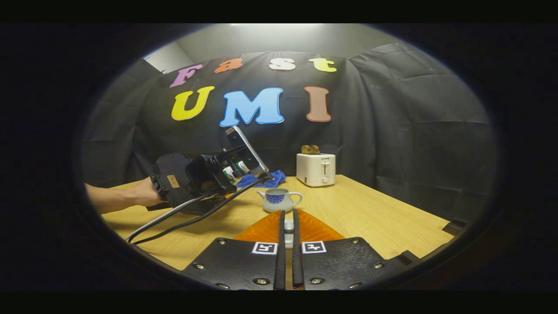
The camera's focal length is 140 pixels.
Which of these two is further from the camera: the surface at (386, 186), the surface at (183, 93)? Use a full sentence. Depth comparison of the surface at (386, 186) and the surface at (183, 93): the farther is the surface at (183, 93).
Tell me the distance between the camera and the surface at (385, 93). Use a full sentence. The range from the camera to the surface at (385, 93) is 55.6 cm.
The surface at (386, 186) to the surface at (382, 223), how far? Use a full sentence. The vector from the surface at (386, 186) to the surface at (382, 223) has a length of 51.9 cm.
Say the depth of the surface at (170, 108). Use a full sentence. The surface at (170, 108) appears at a camera distance of 69.4 cm.
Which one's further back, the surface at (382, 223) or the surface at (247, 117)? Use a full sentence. Of the surface at (382, 223) and the surface at (247, 117), the one sitting further away is the surface at (247, 117).
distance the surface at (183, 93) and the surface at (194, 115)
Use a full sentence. Going straight from the surface at (183, 93) to the surface at (194, 115) covers 29.5 cm.
